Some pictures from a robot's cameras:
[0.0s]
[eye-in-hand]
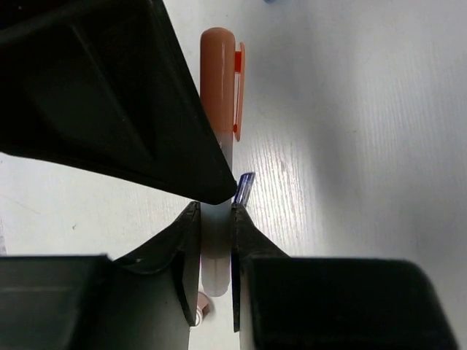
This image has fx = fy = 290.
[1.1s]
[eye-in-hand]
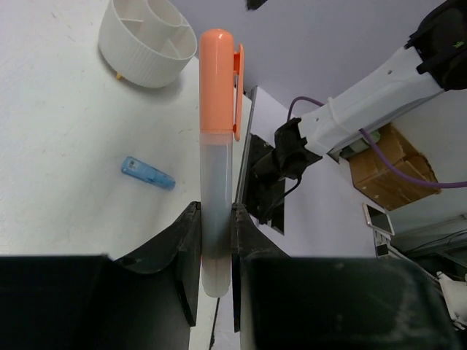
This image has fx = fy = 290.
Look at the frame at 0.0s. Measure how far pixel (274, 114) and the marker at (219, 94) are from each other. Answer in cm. About 19.8 centimeters
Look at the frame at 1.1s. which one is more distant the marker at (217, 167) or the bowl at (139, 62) The bowl
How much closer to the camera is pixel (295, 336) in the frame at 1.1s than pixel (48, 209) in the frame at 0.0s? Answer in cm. 41.1 centimeters
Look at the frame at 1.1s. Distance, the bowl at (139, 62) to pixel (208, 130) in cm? About 38.3 centimeters
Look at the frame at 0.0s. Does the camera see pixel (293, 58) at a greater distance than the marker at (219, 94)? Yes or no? Yes
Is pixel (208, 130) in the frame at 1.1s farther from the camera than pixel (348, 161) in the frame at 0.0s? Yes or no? No
